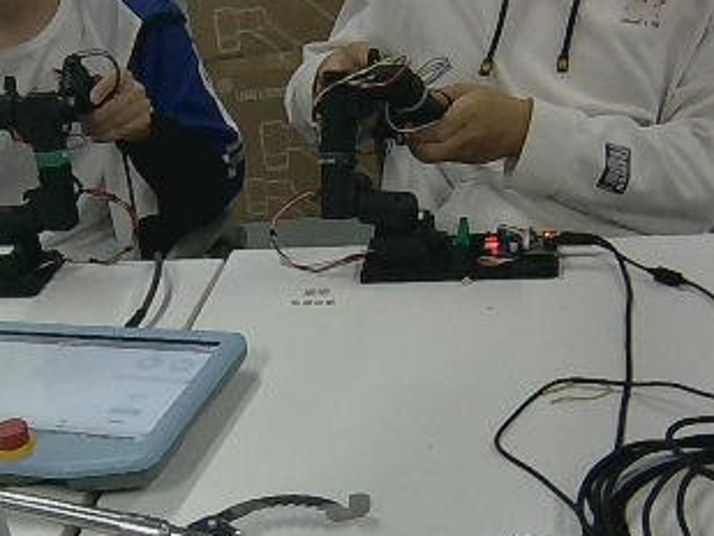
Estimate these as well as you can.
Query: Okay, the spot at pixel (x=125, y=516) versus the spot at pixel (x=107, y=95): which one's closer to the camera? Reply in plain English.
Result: Weighing the spot at pixel (x=125, y=516) against the spot at pixel (x=107, y=95) for camera distance, the nearer is the spot at pixel (x=125, y=516).
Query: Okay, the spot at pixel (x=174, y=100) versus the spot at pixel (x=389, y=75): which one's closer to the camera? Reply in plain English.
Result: Weighing the spot at pixel (x=174, y=100) against the spot at pixel (x=389, y=75) for camera distance, the nearer is the spot at pixel (x=389, y=75).
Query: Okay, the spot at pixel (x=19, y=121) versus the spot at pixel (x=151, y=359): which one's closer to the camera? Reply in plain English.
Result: Weighing the spot at pixel (x=19, y=121) against the spot at pixel (x=151, y=359) for camera distance, the nearer is the spot at pixel (x=151, y=359).
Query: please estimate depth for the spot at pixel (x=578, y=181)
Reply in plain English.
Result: The spot at pixel (x=578, y=181) sits 1291 mm from the camera.
